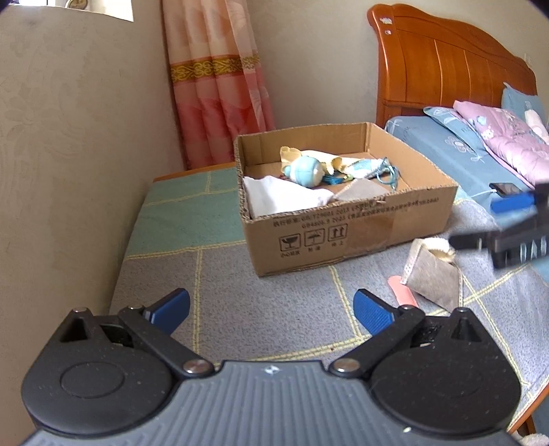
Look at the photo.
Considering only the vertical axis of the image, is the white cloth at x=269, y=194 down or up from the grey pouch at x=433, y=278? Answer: up
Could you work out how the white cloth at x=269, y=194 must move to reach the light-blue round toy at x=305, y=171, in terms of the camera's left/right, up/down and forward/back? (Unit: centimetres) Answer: 4.9 centimeters right / 3.3 centimeters up / 0.1 centimeters back
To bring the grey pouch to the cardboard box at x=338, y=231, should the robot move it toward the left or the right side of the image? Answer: left
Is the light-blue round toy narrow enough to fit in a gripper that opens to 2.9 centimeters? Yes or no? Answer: no
